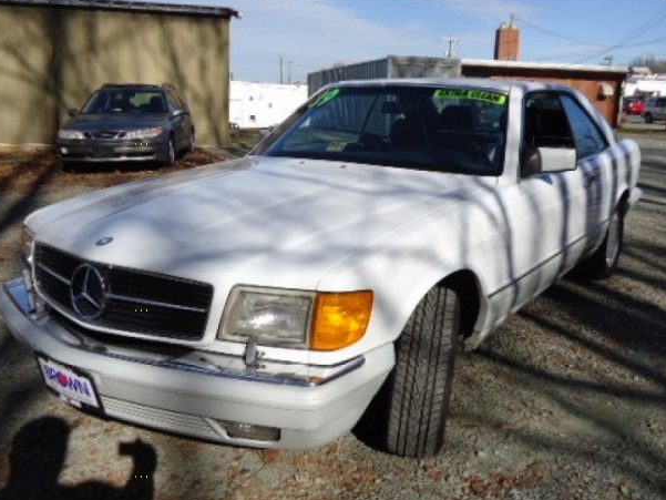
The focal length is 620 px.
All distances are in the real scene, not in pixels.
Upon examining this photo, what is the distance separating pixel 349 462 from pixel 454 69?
2292cm

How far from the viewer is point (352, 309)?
2080 millimetres

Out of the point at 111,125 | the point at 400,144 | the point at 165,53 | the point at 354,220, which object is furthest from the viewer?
the point at 165,53

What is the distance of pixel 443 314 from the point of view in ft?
7.95

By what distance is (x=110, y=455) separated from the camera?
261cm

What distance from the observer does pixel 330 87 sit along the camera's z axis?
426 cm

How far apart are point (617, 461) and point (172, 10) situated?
562 inches

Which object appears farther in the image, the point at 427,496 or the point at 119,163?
the point at 119,163

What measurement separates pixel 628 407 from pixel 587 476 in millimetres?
706

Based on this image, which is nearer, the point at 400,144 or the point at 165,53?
the point at 400,144

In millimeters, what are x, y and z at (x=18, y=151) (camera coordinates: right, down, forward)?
(-7085, -2223, 14247)

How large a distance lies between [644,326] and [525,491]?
2.17 m

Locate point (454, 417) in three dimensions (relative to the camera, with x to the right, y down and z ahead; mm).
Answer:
(576, 789, 2891)

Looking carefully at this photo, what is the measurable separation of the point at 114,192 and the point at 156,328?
1.16 metres

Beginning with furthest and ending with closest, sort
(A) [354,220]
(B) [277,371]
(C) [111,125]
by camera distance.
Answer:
(C) [111,125], (A) [354,220], (B) [277,371]

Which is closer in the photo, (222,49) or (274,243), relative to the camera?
(274,243)

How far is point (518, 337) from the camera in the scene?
3796 millimetres

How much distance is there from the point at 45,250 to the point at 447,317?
166 centimetres

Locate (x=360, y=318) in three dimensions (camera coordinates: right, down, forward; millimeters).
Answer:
(95, 234, 2100)

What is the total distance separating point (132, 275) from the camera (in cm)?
220

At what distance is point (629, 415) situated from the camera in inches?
114

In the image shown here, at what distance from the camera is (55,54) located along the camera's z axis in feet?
46.5

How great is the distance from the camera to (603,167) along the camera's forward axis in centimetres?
424
